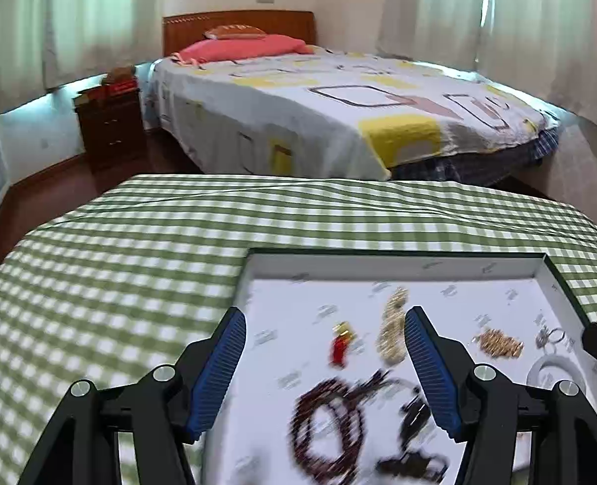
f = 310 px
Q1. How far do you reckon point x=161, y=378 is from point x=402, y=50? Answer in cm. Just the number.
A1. 219.9

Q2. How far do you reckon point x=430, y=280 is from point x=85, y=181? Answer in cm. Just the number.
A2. 211.2

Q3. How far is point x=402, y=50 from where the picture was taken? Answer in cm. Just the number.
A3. 167.7

